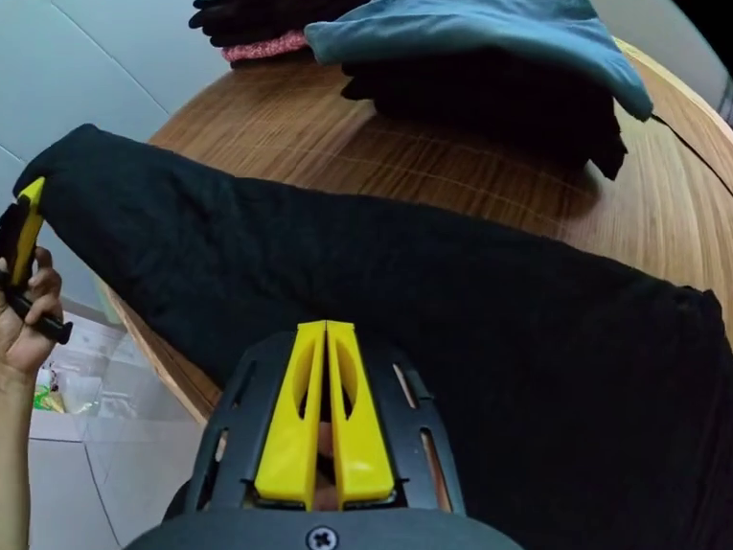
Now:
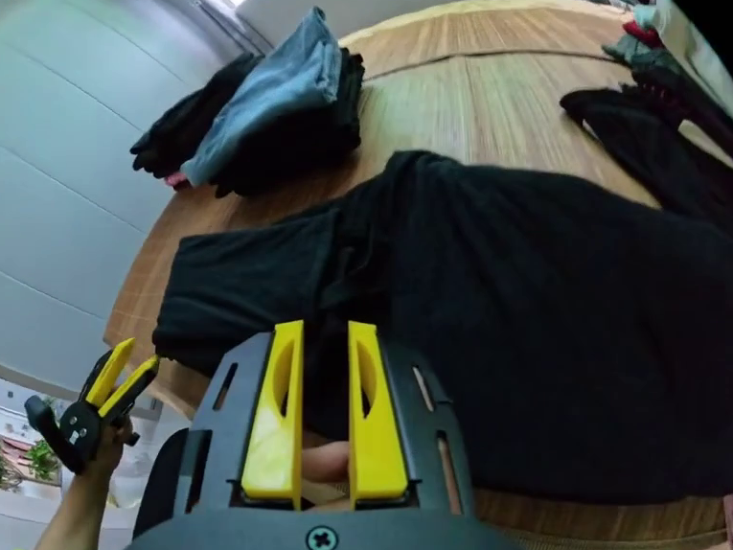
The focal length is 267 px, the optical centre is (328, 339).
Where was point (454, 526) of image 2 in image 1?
on the gripper
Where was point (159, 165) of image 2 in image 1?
[230, 27]
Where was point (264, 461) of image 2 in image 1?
moved
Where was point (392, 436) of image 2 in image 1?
moved
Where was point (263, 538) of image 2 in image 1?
on the gripper
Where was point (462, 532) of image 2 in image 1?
on the gripper
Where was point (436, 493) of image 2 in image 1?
on the gripper
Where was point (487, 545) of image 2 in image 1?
on the gripper
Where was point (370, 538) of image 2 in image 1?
on the gripper
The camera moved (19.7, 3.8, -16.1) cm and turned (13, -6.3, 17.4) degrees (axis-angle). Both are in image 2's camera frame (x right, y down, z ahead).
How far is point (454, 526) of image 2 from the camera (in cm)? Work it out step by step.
Same point in image 1: it moves with the camera, so can't triangulate
Depth ≈ 4.5 cm
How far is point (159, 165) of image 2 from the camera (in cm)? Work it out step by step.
Same point in image 1: (230, 27)
Lens distortion: too large to triangulate
Depth ≈ 80.3 cm
